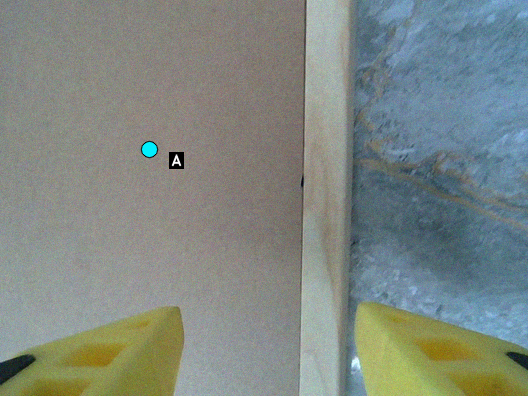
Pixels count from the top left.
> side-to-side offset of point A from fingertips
5.9 cm left, roughly.
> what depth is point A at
Depth: 16.2 cm.
